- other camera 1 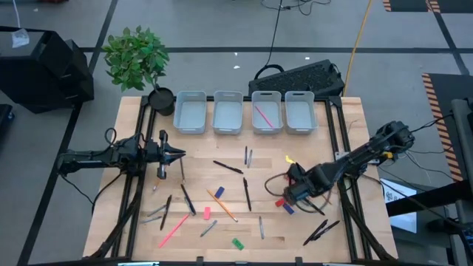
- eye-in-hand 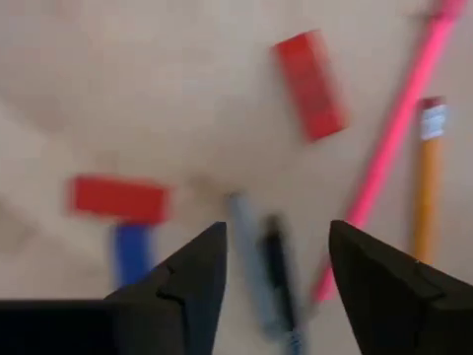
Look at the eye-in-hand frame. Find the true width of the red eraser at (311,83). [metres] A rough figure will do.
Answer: 0.02 meters
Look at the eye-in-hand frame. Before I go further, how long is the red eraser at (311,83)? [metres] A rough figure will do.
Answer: 0.05 meters
